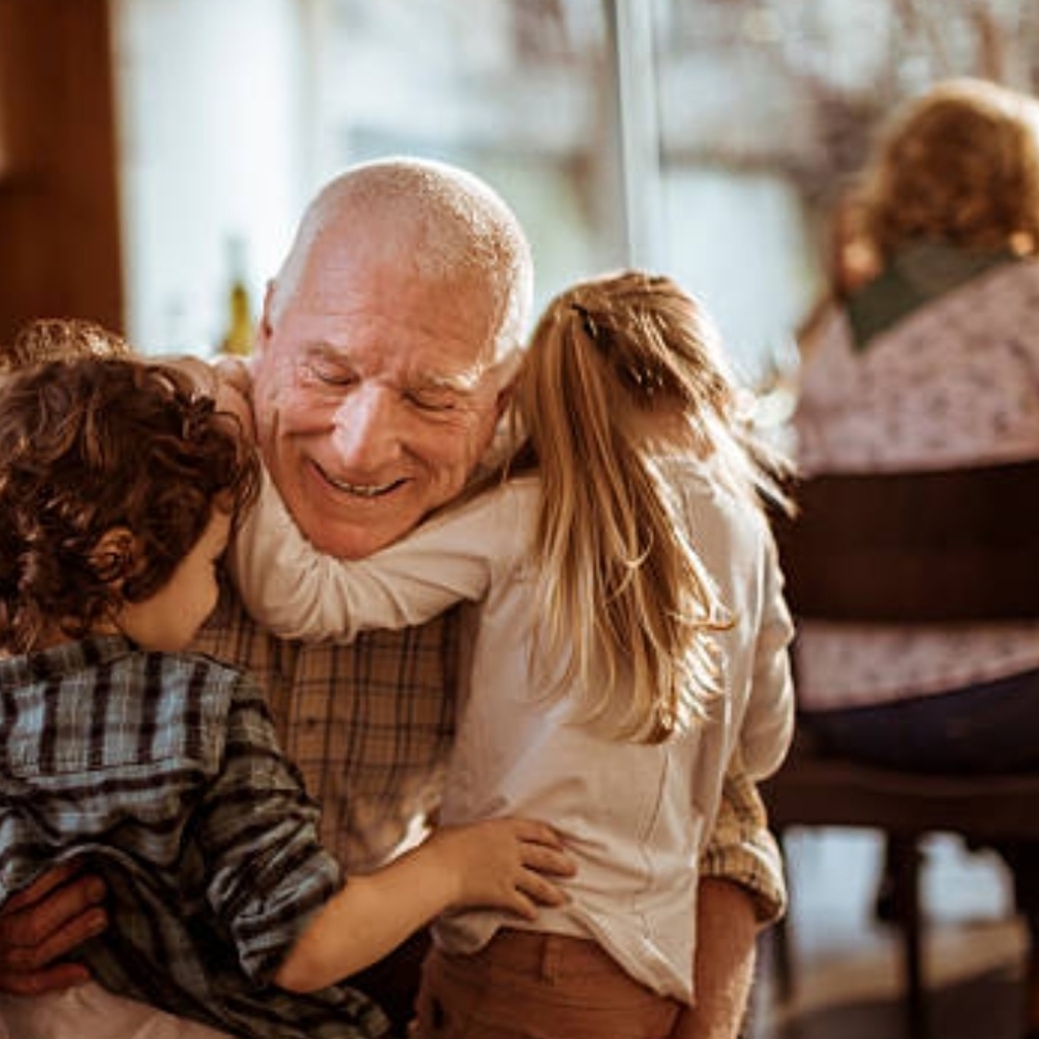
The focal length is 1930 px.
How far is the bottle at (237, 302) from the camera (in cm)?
289.8
